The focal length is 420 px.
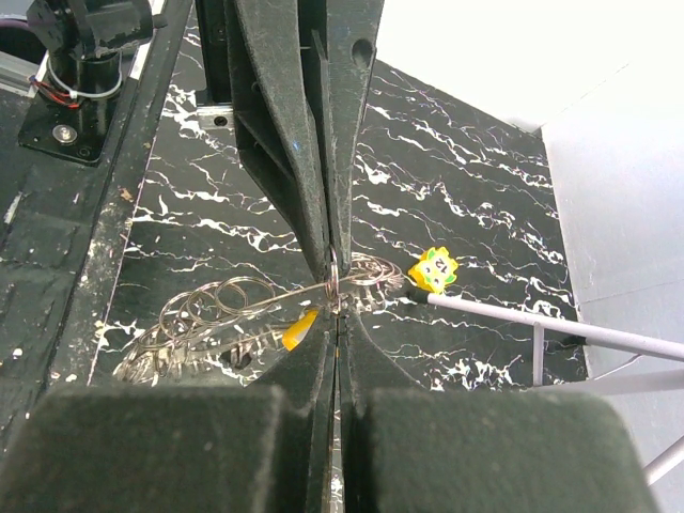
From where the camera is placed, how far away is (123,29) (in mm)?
361

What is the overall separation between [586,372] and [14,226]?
2.589ft

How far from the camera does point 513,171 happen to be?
0.777 meters

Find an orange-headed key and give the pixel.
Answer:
[300,330]

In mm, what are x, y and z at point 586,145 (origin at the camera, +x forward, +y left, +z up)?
(790, -464, 219)

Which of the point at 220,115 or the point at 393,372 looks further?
the point at 220,115

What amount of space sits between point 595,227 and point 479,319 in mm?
318

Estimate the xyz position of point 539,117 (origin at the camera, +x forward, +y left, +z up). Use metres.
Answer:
(0.873, -0.413, 0.302)

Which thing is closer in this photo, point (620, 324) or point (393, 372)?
point (393, 372)

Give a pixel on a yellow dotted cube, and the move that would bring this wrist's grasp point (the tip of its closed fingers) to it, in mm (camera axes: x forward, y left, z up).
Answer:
(433,270), offset (419, -124, 6)

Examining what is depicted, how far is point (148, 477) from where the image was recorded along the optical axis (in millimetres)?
29

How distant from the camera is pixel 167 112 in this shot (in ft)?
1.573

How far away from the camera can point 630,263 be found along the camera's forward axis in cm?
67.0

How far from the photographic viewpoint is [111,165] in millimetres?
435

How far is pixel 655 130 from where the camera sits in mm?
680

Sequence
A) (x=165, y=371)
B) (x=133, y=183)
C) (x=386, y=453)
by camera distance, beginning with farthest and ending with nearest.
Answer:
1. (x=133, y=183)
2. (x=165, y=371)
3. (x=386, y=453)

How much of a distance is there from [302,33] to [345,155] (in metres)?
0.048

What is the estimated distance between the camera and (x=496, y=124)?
80.6cm

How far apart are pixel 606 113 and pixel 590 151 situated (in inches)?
2.81
